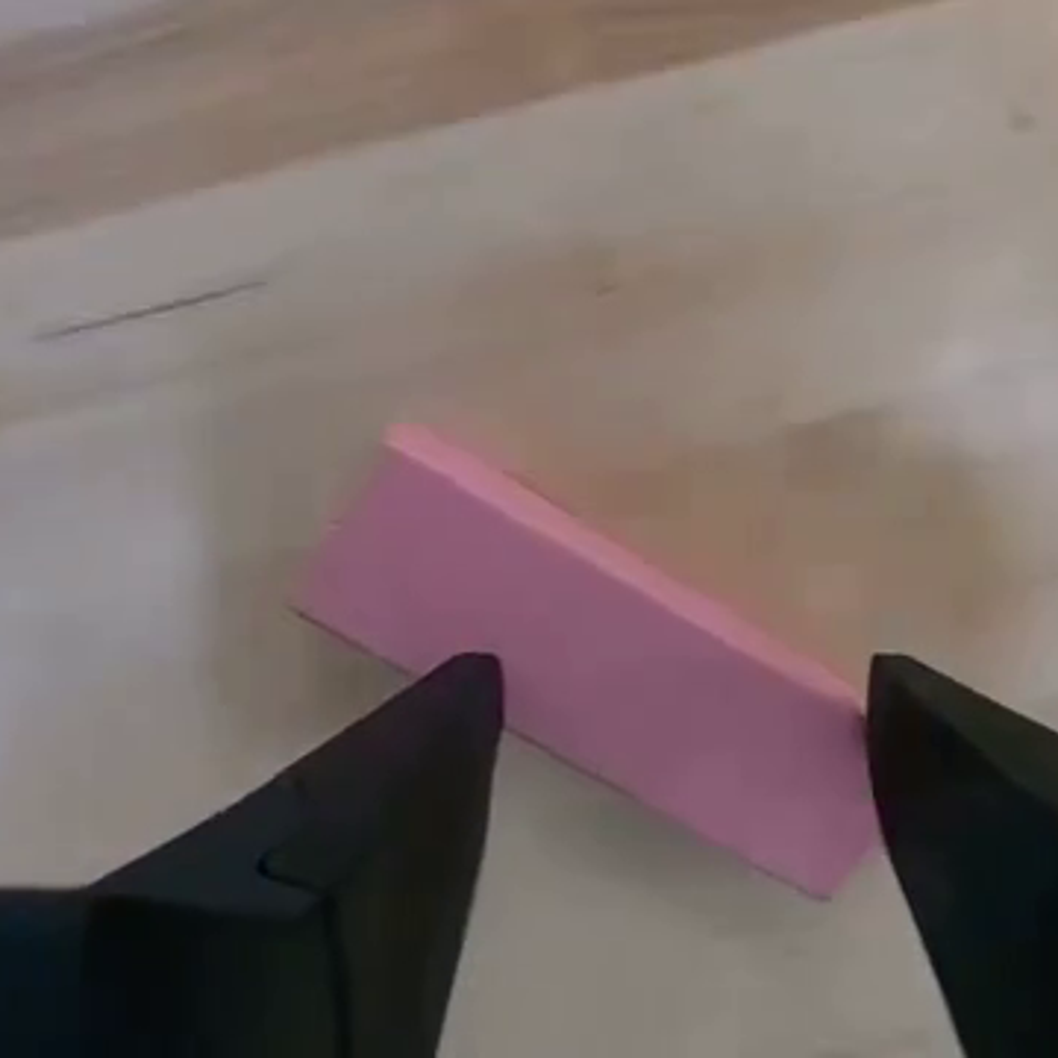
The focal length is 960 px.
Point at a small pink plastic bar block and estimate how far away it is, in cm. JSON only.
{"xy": [650, 689], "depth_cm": 11.3}
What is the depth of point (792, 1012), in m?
0.136
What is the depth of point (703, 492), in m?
0.119
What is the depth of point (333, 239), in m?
0.112
